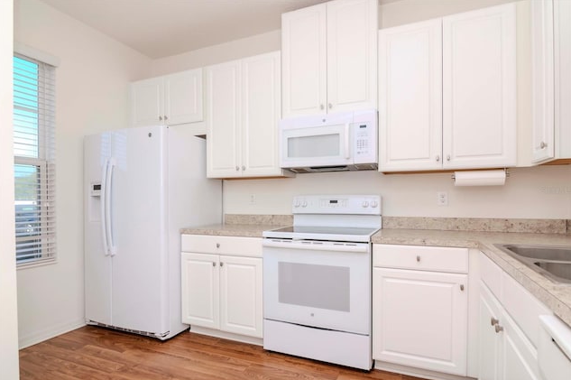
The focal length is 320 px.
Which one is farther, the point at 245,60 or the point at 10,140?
the point at 245,60

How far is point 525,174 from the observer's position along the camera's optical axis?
87.1 inches

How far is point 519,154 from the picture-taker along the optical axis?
196cm

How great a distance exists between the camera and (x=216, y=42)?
128 inches

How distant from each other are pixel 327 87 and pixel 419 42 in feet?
2.24

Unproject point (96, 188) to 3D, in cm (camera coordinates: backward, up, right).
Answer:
(-275, 2, -164)

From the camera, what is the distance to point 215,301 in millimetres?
2506

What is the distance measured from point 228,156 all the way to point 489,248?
2.03 metres

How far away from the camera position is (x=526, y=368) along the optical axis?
1.02 m

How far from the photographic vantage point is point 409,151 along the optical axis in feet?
7.20

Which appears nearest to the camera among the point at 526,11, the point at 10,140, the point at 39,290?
the point at 10,140

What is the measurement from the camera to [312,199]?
272 centimetres

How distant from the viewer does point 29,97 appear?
2.48 metres

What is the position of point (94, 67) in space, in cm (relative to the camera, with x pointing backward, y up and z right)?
(-297, 115, -179)

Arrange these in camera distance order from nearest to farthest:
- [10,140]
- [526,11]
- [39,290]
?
1. [10,140]
2. [526,11]
3. [39,290]

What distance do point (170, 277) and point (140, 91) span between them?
1.90 metres

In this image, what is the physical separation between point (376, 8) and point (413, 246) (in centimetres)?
168

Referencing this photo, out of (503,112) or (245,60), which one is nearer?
(503,112)

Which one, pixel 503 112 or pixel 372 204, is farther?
pixel 372 204

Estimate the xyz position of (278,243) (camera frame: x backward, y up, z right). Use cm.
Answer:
(-225, -38, -5)

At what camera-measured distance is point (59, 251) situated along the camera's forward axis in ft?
8.70

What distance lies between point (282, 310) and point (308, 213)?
0.85 m

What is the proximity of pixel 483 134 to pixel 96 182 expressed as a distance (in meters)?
3.01
